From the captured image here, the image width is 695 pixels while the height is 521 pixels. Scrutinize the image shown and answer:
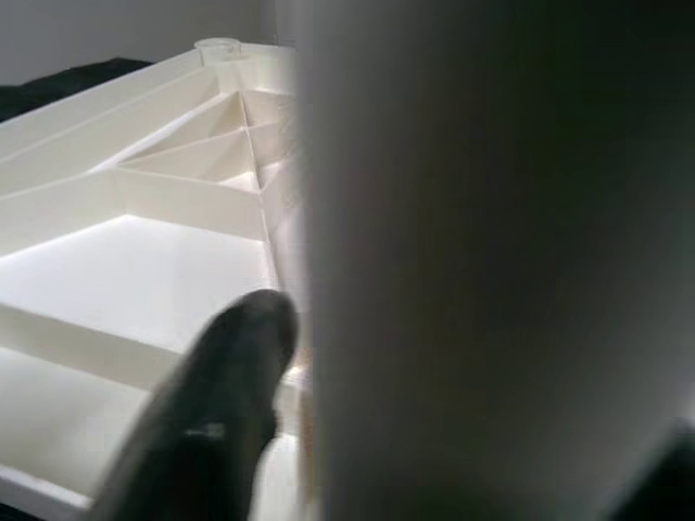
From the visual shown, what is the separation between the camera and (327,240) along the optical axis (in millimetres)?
55

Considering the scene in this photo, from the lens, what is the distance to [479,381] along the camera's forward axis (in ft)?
0.194

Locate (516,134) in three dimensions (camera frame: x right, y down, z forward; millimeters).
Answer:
(18, -13, 46)

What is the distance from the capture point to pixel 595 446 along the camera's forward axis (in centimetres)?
6.8

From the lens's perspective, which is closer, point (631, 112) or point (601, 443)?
point (631, 112)

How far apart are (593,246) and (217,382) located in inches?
2.19

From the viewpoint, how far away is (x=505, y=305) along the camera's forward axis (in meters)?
0.054

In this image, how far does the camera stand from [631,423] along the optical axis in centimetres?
6.7

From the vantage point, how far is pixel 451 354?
0.059 m

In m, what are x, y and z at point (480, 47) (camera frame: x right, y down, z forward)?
(0.014, -0.021, 0.045)

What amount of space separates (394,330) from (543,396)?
0.023 metres

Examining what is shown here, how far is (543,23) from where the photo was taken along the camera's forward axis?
1.74 inches

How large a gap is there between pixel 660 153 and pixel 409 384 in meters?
0.042

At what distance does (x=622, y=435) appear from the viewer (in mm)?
68

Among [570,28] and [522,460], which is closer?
[570,28]

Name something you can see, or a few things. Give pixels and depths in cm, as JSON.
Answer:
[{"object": "leg", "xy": [489, 272], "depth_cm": 5.2}]
